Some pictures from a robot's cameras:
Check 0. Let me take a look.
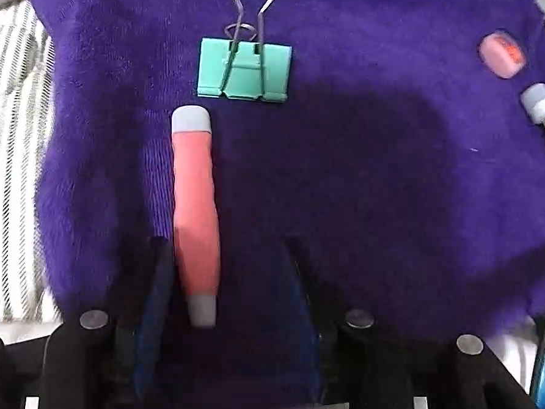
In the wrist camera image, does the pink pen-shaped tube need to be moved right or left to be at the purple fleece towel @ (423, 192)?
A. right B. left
A.
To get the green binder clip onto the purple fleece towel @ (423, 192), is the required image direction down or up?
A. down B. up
A.
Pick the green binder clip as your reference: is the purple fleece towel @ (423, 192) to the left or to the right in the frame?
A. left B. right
B.
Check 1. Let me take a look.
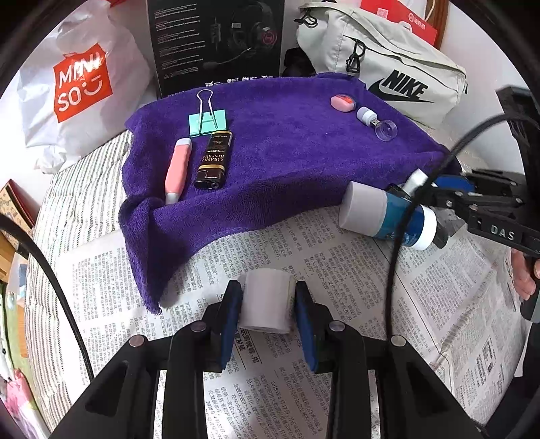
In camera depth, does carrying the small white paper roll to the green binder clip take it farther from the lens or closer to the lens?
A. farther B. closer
A.
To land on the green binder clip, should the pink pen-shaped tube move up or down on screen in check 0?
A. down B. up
B.
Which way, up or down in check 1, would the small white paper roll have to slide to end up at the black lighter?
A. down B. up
B.
